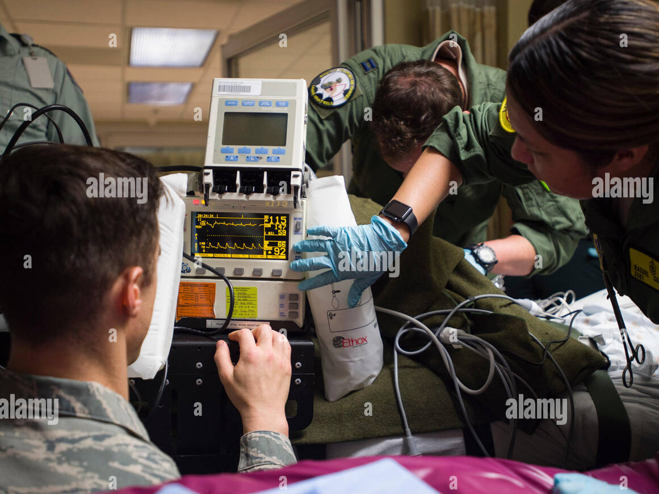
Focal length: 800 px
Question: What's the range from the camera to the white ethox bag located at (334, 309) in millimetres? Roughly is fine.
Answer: 1325

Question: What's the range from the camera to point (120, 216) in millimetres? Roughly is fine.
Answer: 1009

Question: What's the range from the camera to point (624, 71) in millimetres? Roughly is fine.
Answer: 1016

